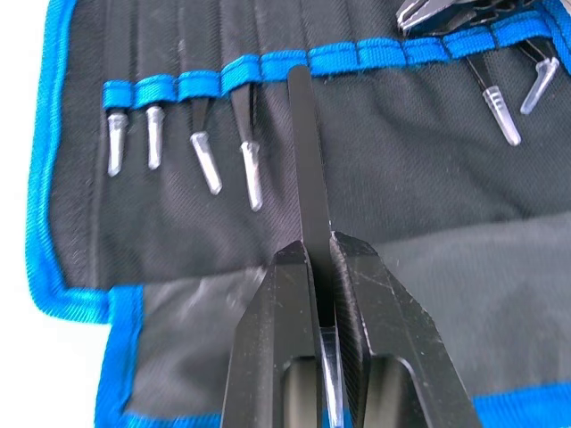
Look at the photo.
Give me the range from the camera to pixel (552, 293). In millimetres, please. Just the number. 102
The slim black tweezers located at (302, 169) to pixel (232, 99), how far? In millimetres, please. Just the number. 45
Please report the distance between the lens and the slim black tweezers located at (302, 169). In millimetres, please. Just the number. 113
